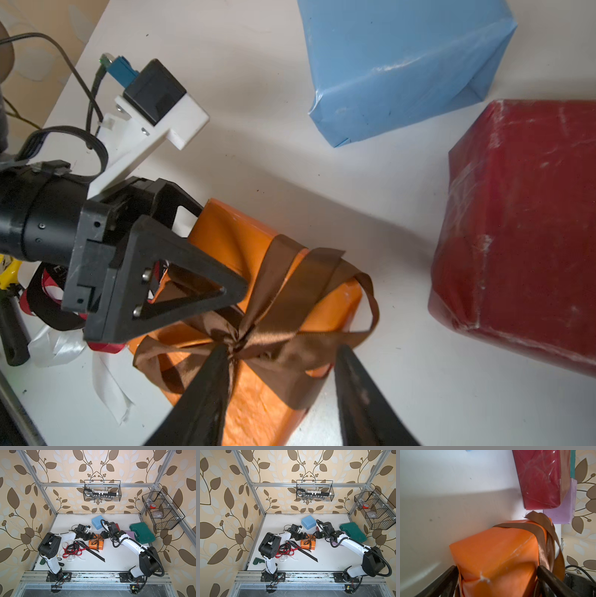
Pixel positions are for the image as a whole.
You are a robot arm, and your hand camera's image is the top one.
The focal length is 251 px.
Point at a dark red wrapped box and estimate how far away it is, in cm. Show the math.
Pixel: (534, 231)
Opposite edges: (529, 100), (529, 356)
Size in the image = 356 − 100 = 256 px
True size ≈ 13.4 cm
Distance = focal length × true size ÷ size in the image = 251 × 13.4 ÷ 256 = 13.1 cm
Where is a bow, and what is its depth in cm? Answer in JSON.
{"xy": [247, 339], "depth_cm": 16.3}
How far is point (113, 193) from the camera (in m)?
0.157
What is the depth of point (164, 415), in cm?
25.9
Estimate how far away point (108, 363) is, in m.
0.297
